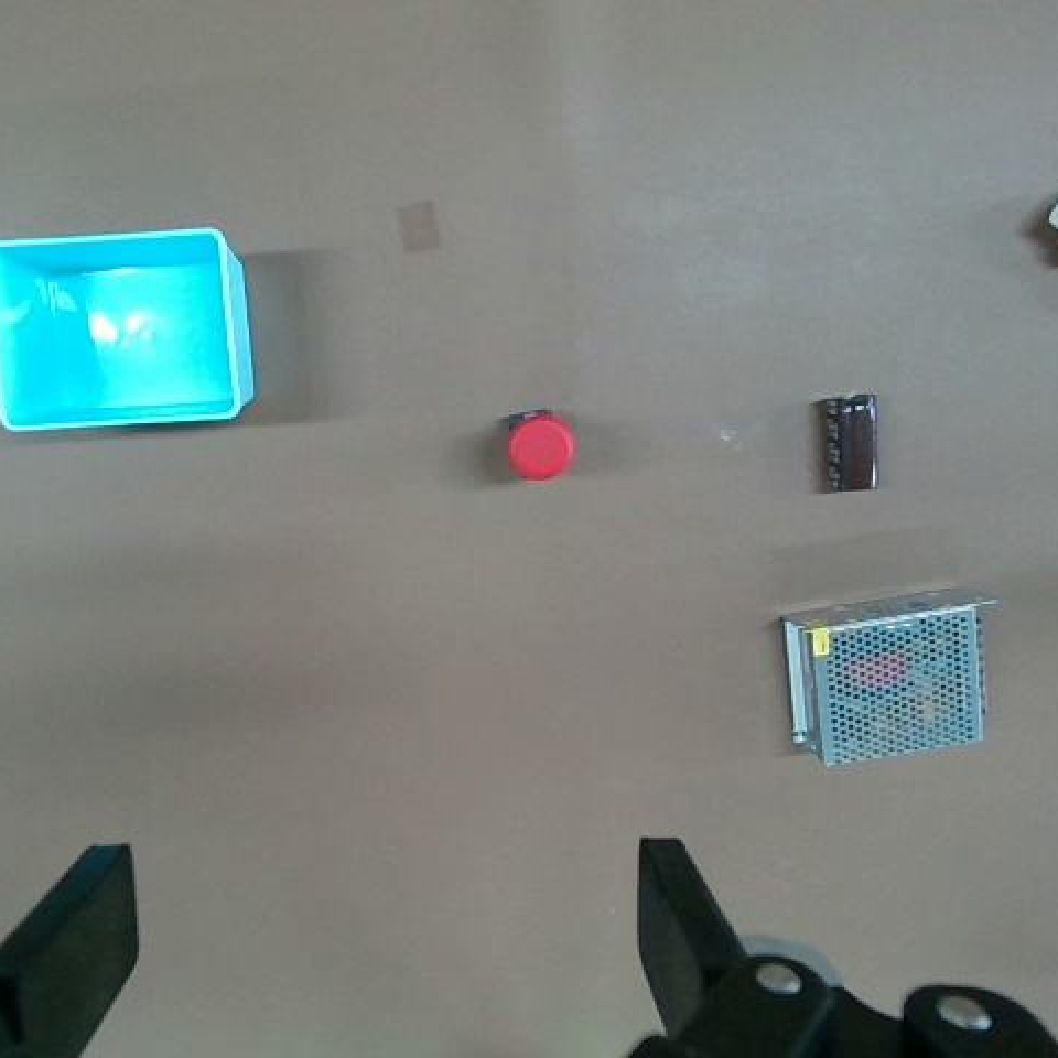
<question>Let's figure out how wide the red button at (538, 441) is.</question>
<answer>39 millimeters.</answer>
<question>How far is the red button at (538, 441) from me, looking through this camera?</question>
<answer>502 millimeters.</answer>
